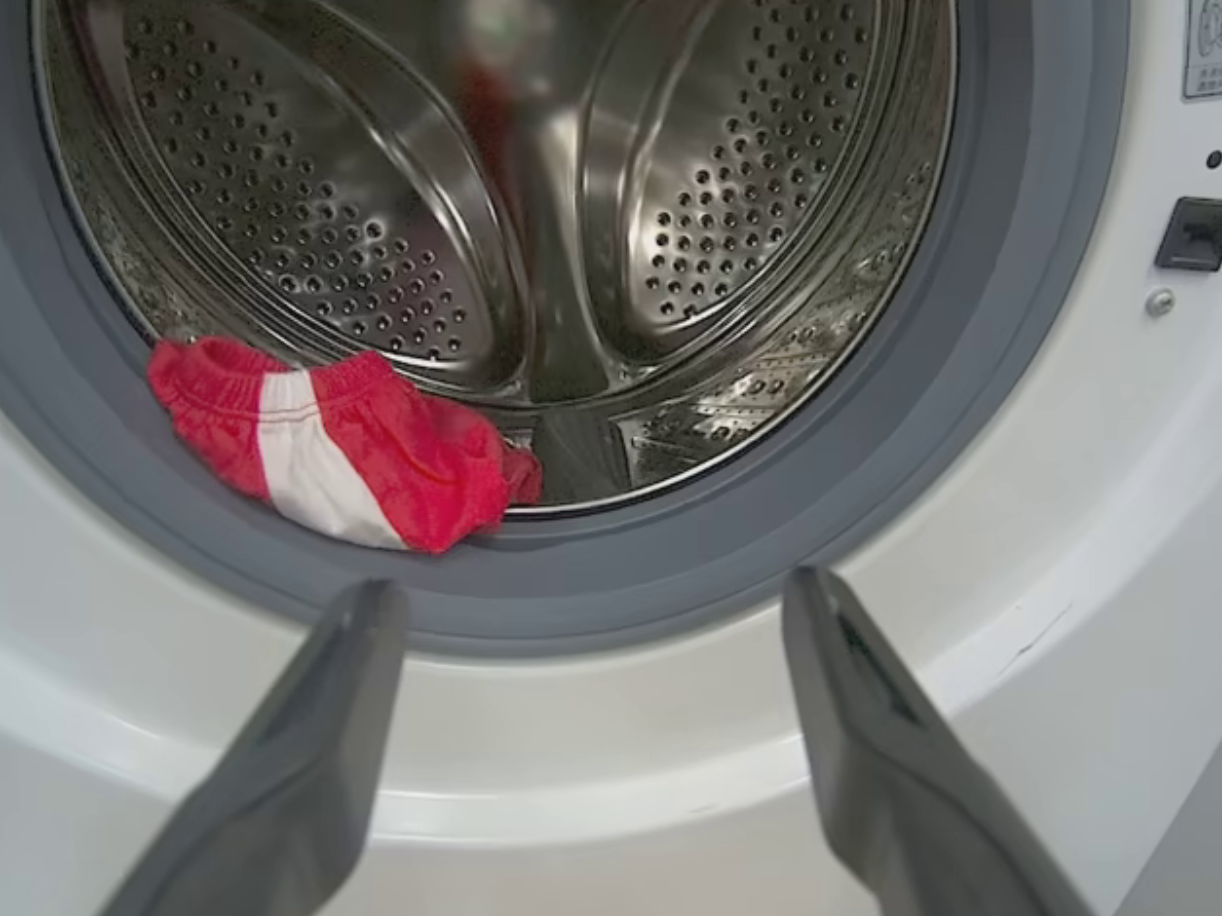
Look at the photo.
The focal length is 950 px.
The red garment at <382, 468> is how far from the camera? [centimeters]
33.2 centimeters

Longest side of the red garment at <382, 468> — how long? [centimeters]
12.9 centimeters

